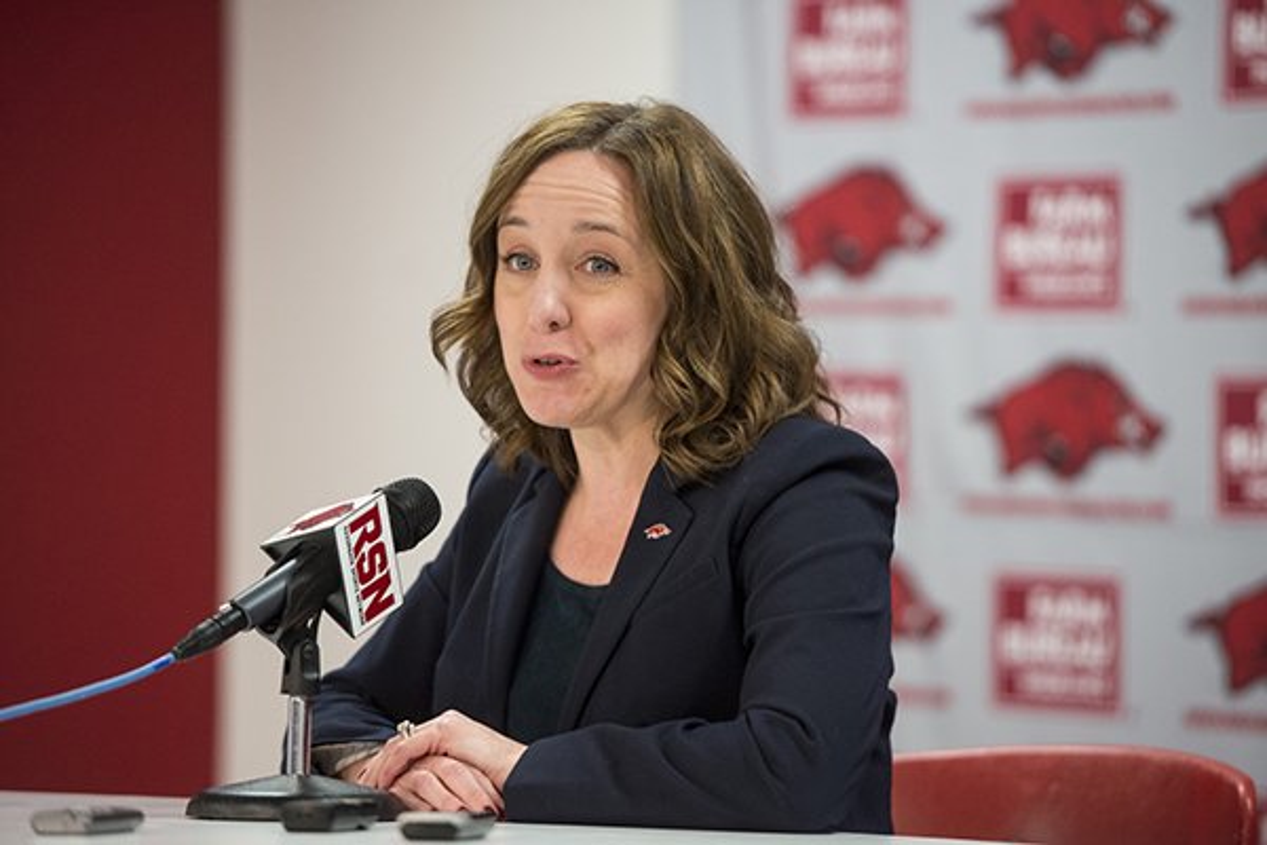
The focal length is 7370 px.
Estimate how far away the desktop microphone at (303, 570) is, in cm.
482.9
